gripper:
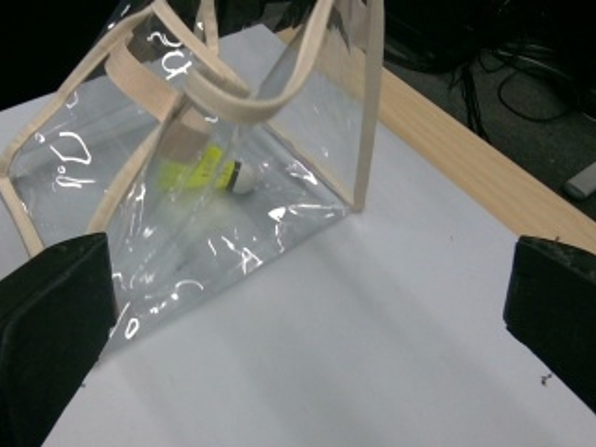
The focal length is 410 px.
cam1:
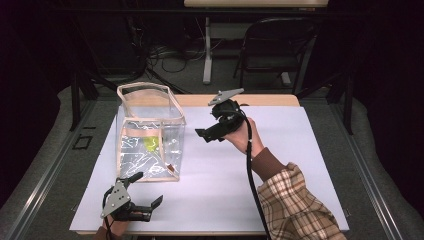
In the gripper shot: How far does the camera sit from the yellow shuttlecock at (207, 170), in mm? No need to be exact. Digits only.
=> 355
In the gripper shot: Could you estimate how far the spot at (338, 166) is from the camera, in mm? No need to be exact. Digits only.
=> 382
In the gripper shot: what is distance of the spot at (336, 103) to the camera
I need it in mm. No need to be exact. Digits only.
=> 442
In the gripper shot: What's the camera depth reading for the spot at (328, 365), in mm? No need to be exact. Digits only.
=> 282
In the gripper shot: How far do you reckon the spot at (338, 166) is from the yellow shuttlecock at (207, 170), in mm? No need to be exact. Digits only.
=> 121
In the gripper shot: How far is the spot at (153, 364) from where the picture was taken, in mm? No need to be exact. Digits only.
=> 272
